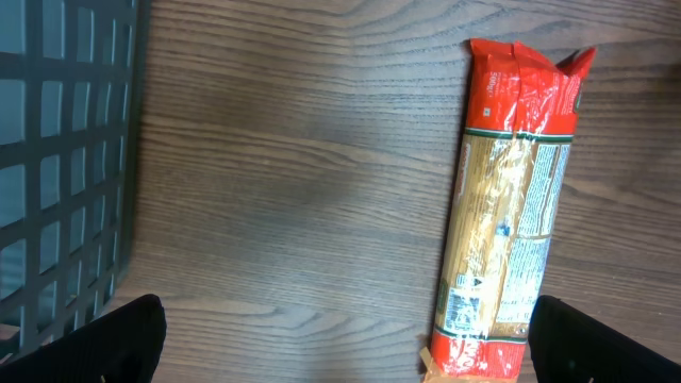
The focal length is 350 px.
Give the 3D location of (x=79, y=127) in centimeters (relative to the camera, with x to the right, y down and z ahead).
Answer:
(-14.7, -3.7, 19.1)

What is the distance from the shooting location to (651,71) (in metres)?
0.27

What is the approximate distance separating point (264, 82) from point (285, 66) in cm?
2.1

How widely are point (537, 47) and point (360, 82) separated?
142 millimetres

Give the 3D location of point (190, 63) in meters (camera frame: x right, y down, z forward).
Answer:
(-0.119, -0.102, 0.270)

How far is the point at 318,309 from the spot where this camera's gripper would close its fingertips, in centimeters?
24.6

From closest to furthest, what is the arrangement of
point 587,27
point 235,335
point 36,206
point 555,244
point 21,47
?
1. point 21,47
2. point 36,206
3. point 587,27
4. point 555,244
5. point 235,335

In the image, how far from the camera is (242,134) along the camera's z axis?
0.28 meters

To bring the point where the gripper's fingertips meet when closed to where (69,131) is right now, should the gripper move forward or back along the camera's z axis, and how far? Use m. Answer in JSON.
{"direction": "forward", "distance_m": 0.087}

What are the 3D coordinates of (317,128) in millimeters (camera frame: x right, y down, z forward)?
(-20, -53, 284)

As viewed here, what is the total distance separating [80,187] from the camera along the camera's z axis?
204mm

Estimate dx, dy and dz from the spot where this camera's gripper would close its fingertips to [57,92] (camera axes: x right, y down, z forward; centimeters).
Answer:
(-14.3, -8.5, 7.8)

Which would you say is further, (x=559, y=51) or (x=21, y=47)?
(x=559, y=51)

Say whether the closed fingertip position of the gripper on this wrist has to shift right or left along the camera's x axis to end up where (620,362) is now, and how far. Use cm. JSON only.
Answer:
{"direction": "right", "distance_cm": 5.2}

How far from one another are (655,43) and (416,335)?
318 mm

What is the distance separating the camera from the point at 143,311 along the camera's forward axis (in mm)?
86

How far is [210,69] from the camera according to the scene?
0.889 feet

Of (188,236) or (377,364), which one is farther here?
(377,364)

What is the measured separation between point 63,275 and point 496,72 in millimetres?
315

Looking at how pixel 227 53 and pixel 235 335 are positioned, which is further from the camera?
pixel 235 335

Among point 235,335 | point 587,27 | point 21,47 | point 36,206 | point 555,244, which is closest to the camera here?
point 21,47

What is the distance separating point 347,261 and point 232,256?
0.10 meters

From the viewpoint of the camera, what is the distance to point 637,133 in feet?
0.94

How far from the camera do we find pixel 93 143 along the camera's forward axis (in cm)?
20.8

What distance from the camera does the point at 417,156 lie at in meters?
0.29

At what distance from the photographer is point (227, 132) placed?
0.28m

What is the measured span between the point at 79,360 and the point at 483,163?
266 millimetres
